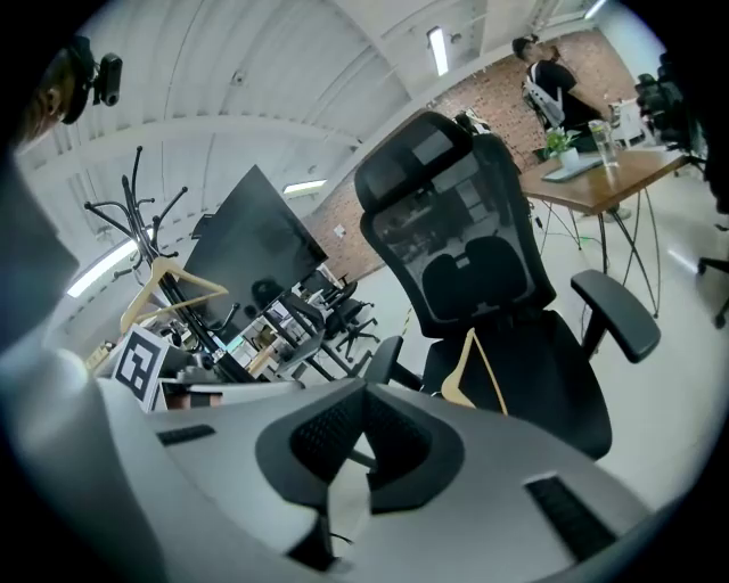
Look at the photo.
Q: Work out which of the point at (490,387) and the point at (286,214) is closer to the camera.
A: point at (490,387)
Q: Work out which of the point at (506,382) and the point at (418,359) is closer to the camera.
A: point at (506,382)
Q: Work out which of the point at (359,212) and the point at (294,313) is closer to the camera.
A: point at (294,313)
